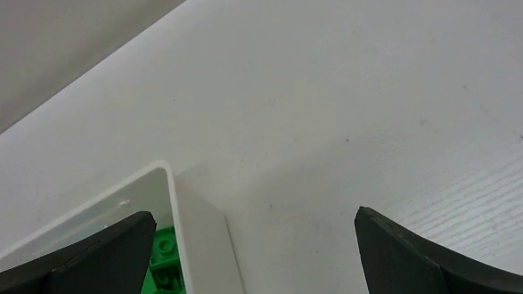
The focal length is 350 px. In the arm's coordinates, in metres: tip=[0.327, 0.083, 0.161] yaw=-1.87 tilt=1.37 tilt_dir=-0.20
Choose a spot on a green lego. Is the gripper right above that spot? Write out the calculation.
Green lego: at (164, 249)
Where the gripper would land: (344, 274)
Gap right in the image ≈ -0.135 m
Gap up in the image ≈ 0.024 m
Image right, in the arm's axes = (cos(yaw), sin(yaw)) = (cos(-1.87), sin(-1.87)) = (-0.295, -0.956)
Image up, in the arm's axes = (-sin(yaw), cos(yaw)) = (0.956, -0.295)
Move = gap right * image right + gap up * image up = -0.135 * (-0.295, -0.956) + 0.024 * (0.956, -0.295) = (0.063, 0.122) m
Goal = tip + move = (0.327, 0.083) + (0.063, 0.122) = (0.390, 0.205) m
Distance to move = sqrt(0.063^2 + 0.122^2) = 0.137 m
Lined up (within 0.02 m)? 0.137 >= 0.02, so no
